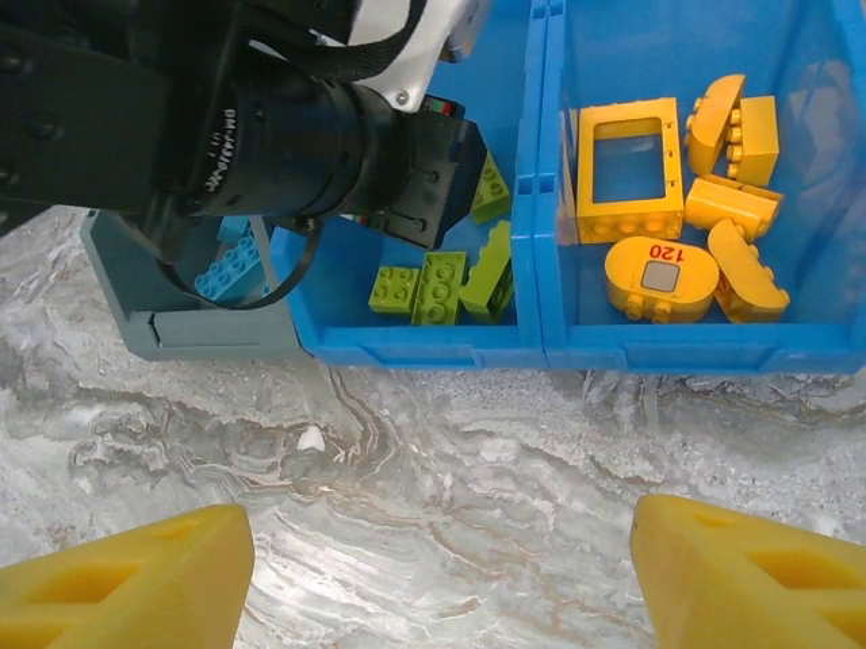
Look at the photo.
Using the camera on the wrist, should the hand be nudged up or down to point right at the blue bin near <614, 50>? up
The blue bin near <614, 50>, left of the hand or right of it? right
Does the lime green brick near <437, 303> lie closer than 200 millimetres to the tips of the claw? no
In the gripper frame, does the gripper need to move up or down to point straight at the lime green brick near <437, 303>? down
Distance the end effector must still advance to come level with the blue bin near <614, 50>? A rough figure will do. roughly 339 millimetres
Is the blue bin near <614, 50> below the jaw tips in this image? no
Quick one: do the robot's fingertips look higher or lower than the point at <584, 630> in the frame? higher
